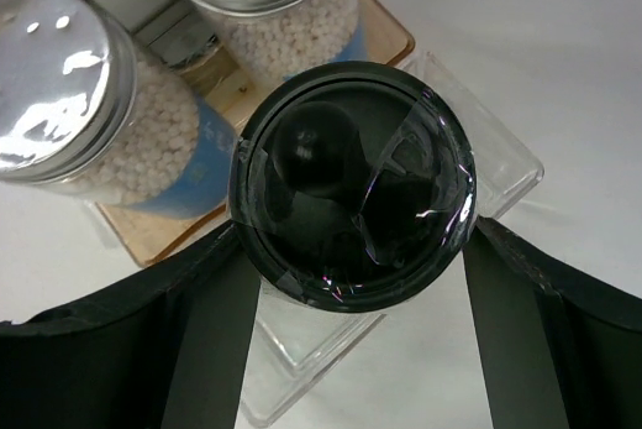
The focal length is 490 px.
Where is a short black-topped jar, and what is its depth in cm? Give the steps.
Position in the image: (354, 178)
Edge pixels: (353, 62), (353, 312)
Apparent span = 312 - 62 = 250 px
True span ≈ 6.0 cm
Distance = focal length · true span / apparent span = 490 · 6.0 / 250 = 11.8 cm
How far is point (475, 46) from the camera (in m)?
0.293
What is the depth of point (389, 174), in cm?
11.3
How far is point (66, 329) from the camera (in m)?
0.061
